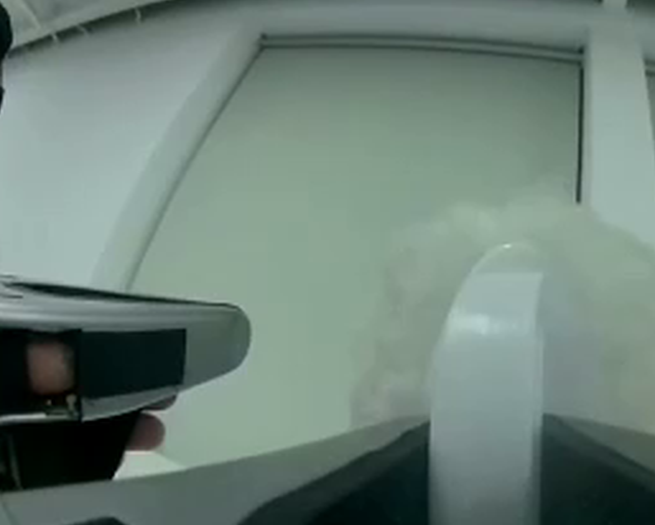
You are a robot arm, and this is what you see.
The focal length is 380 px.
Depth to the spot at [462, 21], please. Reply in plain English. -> The spot at [462, 21] lies at roughly 123.8 centimetres from the camera.
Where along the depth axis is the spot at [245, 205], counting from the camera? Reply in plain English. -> Seen from the camera, the spot at [245, 205] lies at a depth of 137.2 centimetres.
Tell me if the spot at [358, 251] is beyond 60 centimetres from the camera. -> Yes.
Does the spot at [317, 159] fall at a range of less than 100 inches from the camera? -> Yes.
